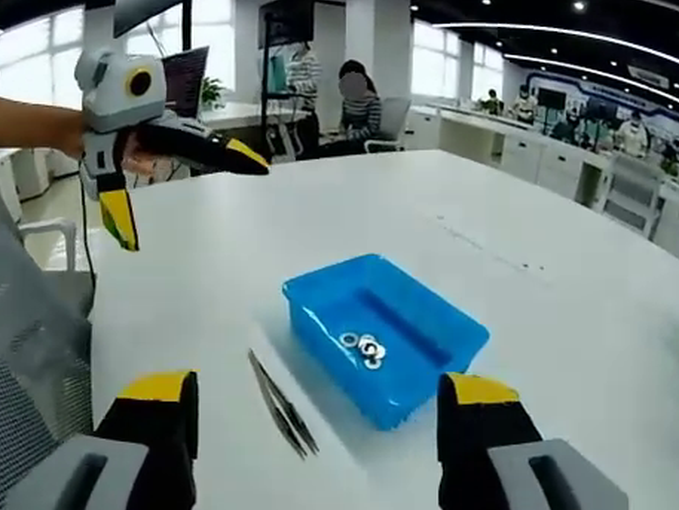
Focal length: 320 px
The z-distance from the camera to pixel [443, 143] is 3.04 m.
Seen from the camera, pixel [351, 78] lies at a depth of 2.01 m.
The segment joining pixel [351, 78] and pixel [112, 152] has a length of 2.19 m.
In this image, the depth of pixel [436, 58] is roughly 4.76 m.
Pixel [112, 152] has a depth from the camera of 0.19 m.
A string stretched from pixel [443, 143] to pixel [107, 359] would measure 3.36 m.
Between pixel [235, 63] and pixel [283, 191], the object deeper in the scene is pixel [235, 63].
